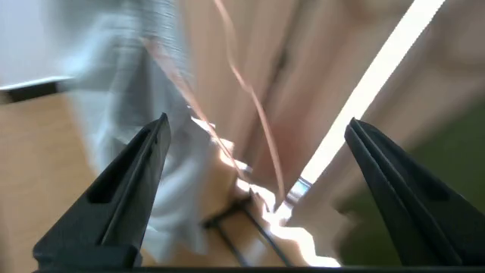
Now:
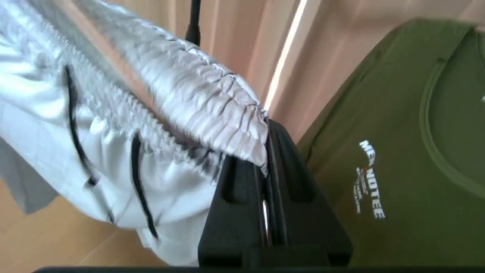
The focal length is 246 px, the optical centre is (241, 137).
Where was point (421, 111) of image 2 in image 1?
out of view
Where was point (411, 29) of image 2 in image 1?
out of view
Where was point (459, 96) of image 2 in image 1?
out of view
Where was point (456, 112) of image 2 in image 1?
out of view
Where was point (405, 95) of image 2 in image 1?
out of view
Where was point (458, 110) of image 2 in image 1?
out of view
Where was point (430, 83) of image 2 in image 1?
out of view
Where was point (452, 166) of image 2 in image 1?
out of view
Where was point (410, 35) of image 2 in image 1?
out of view
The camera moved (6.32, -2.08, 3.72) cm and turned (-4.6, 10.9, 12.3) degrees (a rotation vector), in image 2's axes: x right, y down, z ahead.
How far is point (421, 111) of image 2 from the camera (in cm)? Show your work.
In image 1: out of view, so can't triangulate
Estimated depth ~ 34.1 cm
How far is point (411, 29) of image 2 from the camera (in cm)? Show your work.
In image 1: out of view, so can't triangulate
Estimated depth ~ 38.3 cm
